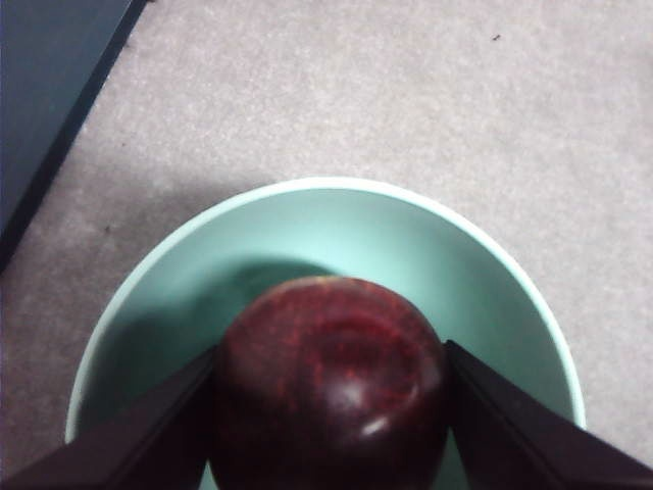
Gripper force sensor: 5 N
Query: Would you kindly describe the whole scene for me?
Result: A dark gripper holds a glossy, dark red, rounded object over or inside a pale green bowl. The bowl rests on a greyish-brown, textured surface. Part of a dark, straight-edged object is visible at the upper left.
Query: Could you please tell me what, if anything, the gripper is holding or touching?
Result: The gripper is holding a shiny, dark red, rounded object that looks like a fruit.
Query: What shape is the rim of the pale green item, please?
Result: Round, like a circle
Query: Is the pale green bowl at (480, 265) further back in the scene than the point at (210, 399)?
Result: Yes.
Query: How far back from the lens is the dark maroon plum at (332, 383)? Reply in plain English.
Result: The range from the camera to the dark maroon plum at (332, 383) is 89 millimeters.
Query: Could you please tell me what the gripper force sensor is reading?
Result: 5 N
